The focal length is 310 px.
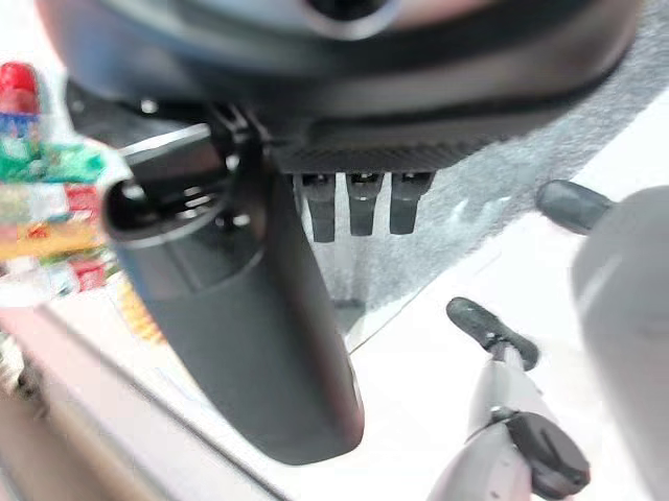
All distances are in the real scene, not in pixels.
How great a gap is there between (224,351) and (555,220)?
0.597 metres

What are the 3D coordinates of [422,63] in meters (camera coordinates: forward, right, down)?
(0.046, 0.013, -0.029)

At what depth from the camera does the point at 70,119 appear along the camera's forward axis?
51 mm

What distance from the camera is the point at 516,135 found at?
6.1cm

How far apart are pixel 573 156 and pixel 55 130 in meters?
0.867

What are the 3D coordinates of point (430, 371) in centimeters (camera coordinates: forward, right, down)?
(67.6, 20.9, 23.9)

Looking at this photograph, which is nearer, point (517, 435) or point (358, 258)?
point (517, 435)

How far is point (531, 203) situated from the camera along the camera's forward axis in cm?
53.4

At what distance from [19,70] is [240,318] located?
925 millimetres

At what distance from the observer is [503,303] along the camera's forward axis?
0.581 meters

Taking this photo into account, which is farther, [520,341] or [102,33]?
[520,341]

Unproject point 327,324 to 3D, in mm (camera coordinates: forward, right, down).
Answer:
(71, -1, 14)

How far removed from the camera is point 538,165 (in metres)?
0.519

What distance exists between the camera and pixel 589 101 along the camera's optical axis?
0.463m

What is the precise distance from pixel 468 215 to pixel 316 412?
58.6 cm

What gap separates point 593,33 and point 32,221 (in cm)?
65.3

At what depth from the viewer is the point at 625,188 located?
0.463 meters

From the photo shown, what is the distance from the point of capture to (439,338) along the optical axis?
0.650 metres

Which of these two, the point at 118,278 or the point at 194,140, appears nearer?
the point at 194,140

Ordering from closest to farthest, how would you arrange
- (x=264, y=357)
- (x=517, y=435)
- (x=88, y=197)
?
1. (x=264, y=357)
2. (x=517, y=435)
3. (x=88, y=197)

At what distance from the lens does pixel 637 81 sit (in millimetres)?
429

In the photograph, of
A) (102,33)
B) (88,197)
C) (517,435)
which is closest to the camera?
(102,33)

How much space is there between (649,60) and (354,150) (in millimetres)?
610
